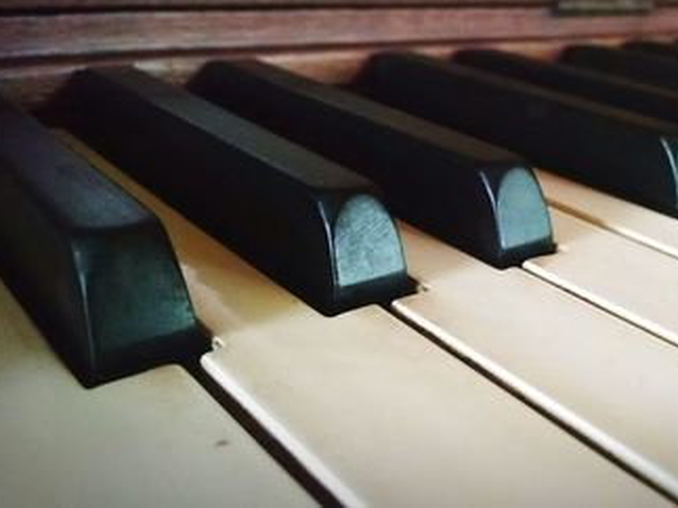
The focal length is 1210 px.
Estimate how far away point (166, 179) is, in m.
0.204
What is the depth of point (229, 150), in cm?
19.2
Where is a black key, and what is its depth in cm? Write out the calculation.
Pixel: (397, 158)
Edge pixels: (208, 66), (548, 234)
Apparent span = √((548 − 208)² + (234 − 66)²) = 379 px
Physical span ≈ 6.5 cm
Depth = focal length × physical span / apparent span = 1210 × 6.5 / 379 = 20.8 cm
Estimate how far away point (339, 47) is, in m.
0.268
